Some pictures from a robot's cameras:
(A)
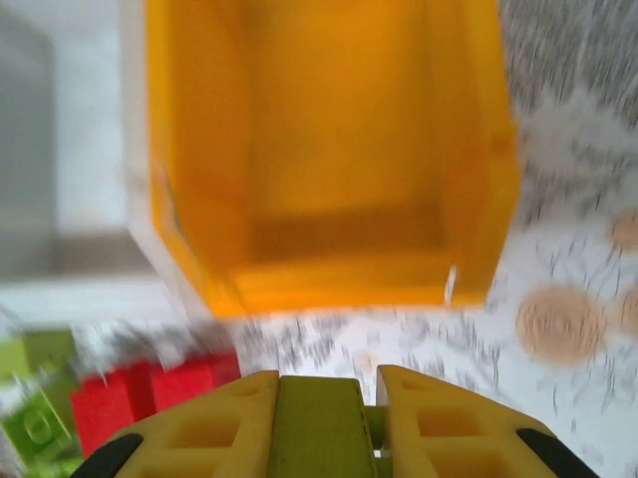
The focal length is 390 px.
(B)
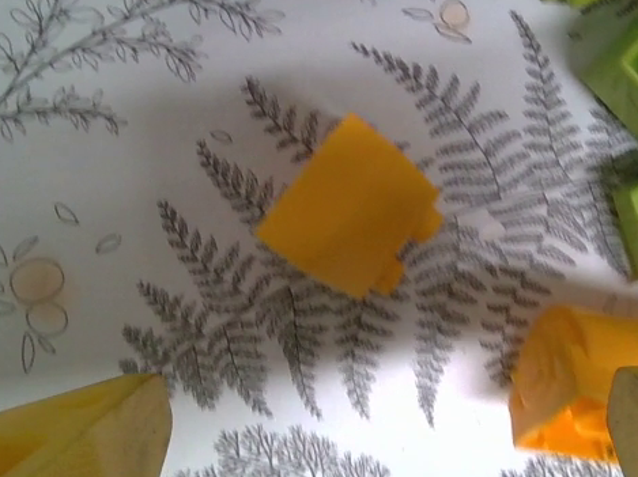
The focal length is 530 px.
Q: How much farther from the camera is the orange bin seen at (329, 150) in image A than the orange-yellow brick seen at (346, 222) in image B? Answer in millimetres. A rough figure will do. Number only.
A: 93
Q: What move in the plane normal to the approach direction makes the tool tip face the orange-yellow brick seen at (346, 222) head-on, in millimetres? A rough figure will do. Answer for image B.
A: 9 left, then 20 up
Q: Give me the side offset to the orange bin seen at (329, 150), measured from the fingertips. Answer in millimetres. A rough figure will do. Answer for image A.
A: 4 right
